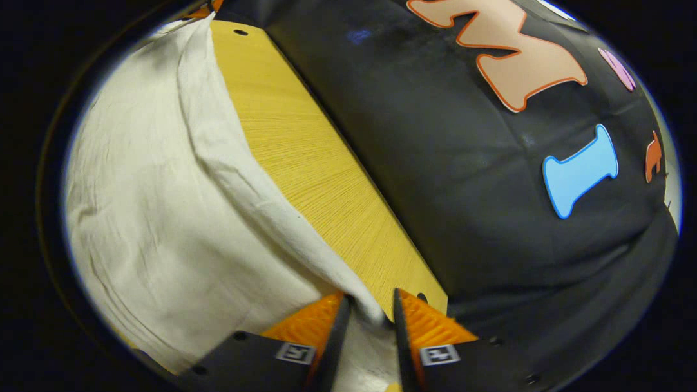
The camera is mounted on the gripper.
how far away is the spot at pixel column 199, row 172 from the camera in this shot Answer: 153 mm
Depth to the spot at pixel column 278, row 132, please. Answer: 302 mm
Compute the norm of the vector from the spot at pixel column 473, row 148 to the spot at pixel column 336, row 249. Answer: 330 mm
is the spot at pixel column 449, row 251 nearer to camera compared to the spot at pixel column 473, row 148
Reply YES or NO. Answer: NO
